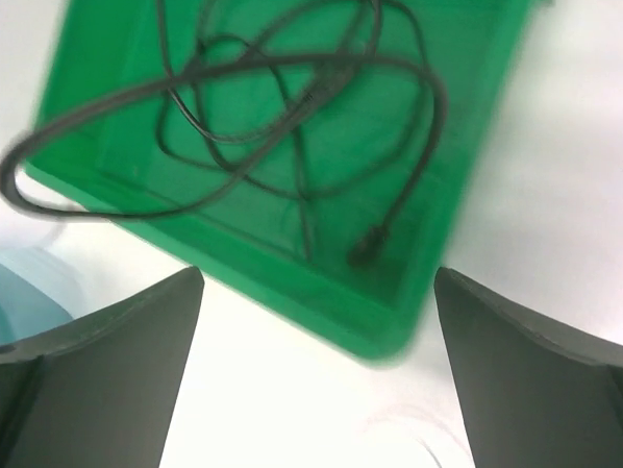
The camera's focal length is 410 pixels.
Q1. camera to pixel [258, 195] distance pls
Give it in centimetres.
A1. 29.9cm

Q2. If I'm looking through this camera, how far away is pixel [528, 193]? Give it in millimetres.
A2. 213mm

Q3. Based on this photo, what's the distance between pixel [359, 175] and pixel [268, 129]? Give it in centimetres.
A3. 8.0cm

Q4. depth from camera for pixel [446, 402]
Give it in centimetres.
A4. 22.2cm

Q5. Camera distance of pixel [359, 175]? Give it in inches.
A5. 10.2in

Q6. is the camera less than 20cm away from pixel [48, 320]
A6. No

